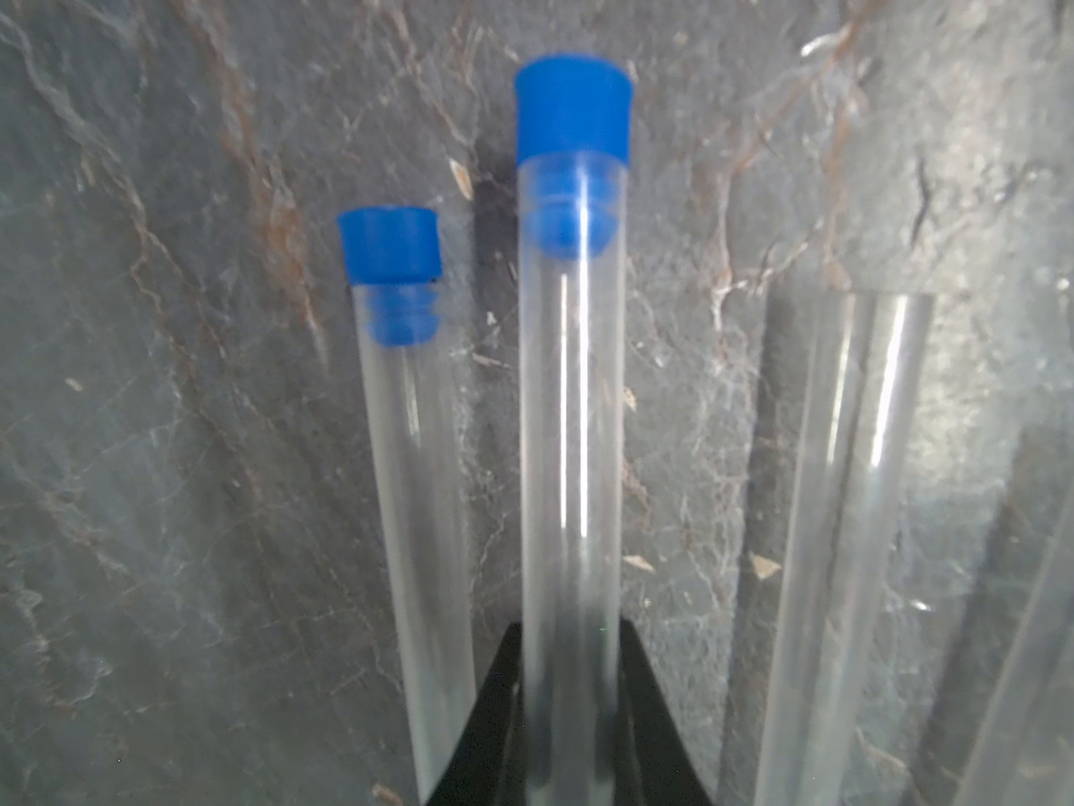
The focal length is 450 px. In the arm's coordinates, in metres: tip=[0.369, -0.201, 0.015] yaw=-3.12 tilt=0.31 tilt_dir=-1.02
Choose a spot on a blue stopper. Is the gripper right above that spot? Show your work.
Blue stopper: pixel (397, 304)
Where the gripper would land: (571, 640)
Gap right in the picture ≈ -0.030 m
Gap up in the picture ≈ 0.067 m
Picture right, in the arm's axes = (cos(yaw), sin(yaw)) = (cos(-3.12), sin(-3.12)) = (-1.000, -0.022)
Picture up, in the arm's axes = (-sin(yaw), cos(yaw)) = (0.022, -1.000)
Move = gap right · picture right + gap up · picture up = -0.030 · (-1.000, -0.022) + 0.067 · (0.022, -1.000) = (0.031, -0.066) m
Target = tip + move = (0.369, -0.201) + (0.031, -0.066) = (0.400, -0.267) m
Length of the move = √(0.031² + (-0.066)²) = 0.073 m
Lined up (within 0.02 m)? 0.073 ≥ 0.02, so no
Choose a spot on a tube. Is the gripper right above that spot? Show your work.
Tube: pixel (868, 346)
Where the gripper would land: (571, 640)
Gap right in the picture ≈ 0.051 m
Gap up in the picture ≈ 0.060 m
Picture right, in the arm's axes = (cos(yaw), sin(yaw)) = (cos(-3.12), sin(-3.12)) = (-1.000, -0.022)
Picture up, in the arm's axes = (-sin(yaw), cos(yaw)) = (0.022, -1.000)
Move = gap right · picture right + gap up · picture up = 0.051 · (-1.000, -0.022) + 0.060 · (0.022, -1.000) = (-0.050, -0.061) m
Target = tip + move = (0.369, -0.201) + (-0.050, -0.061) = (0.319, -0.262) m
Length of the move = √((-0.050)² + (-0.061)²) = 0.079 m
Lined up (within 0.02 m)? 0.079 ≥ 0.02, so no
